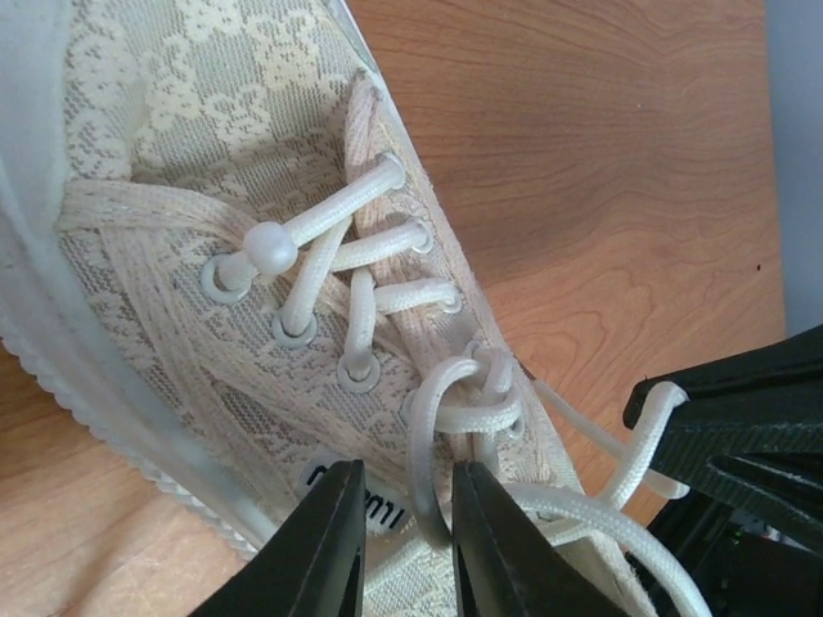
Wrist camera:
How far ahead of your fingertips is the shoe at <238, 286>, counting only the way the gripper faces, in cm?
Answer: approximately 1.4cm
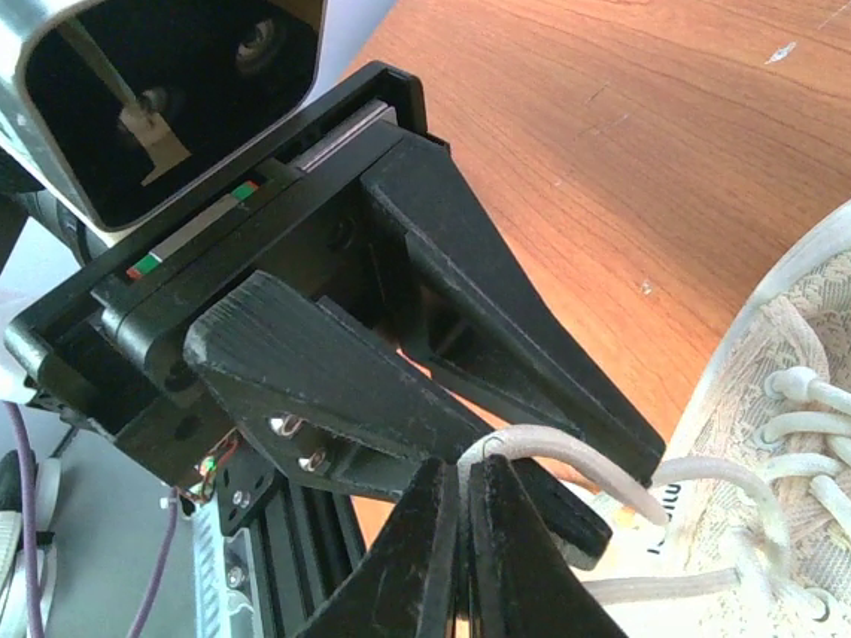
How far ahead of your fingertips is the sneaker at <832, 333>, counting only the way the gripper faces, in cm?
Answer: approximately 8.0cm
